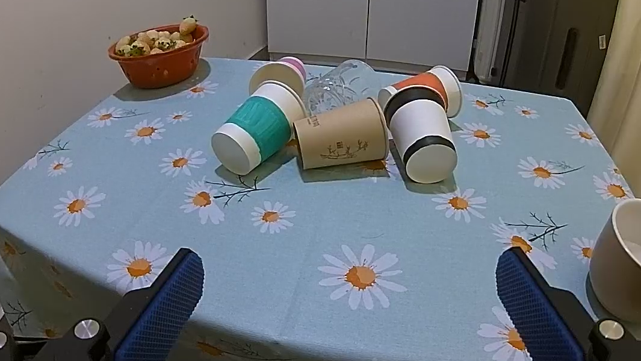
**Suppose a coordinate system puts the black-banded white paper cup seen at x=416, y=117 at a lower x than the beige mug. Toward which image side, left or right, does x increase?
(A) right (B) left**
A

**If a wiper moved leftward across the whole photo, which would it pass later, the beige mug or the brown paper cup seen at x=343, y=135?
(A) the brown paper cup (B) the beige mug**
A

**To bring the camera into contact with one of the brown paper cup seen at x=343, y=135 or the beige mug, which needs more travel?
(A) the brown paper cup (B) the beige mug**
A

